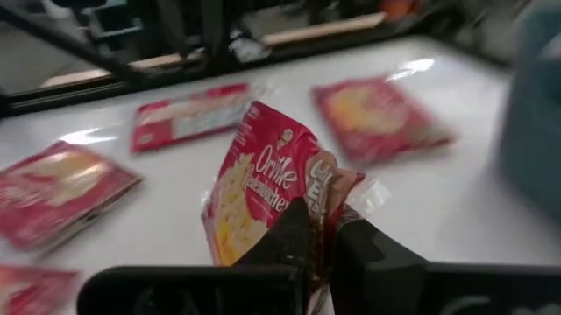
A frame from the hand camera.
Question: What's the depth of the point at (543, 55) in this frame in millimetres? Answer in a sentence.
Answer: The z-distance from the camera to the point at (543, 55) is 175 mm.

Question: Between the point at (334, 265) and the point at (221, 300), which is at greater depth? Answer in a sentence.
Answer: Comparing the point at (221, 300) and the point at (334, 265), the more distant object is the point at (334, 265).

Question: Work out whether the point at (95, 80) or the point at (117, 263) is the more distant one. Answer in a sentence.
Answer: Of the point at (95, 80) and the point at (117, 263), the more distant from the viewpoint is the point at (95, 80).

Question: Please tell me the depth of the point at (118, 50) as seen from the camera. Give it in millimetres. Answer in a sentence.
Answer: The camera's distance to the point at (118, 50) comes out to 2244 mm.

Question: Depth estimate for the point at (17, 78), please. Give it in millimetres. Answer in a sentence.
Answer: The point at (17, 78) has a depth from the camera of 2822 mm.

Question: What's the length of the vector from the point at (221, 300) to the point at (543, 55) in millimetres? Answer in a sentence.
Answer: Between the point at (221, 300) and the point at (543, 55), the distance is 235 mm.

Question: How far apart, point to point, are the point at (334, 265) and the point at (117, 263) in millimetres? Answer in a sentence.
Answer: The estimated distance from the point at (117, 263) to the point at (334, 265) is 195 mm.

